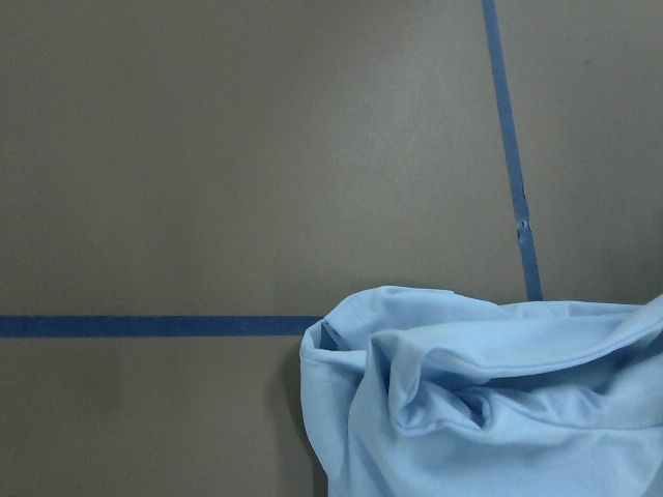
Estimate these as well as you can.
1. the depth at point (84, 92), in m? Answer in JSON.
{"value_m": 0.251}
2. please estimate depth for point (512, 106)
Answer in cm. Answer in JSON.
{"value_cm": 31.3}
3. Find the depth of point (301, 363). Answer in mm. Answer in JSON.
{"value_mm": 222}
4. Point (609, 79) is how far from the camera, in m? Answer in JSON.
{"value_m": 0.340}
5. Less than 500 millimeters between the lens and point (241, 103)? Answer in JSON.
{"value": true}
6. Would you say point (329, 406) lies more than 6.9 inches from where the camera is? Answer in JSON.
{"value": true}
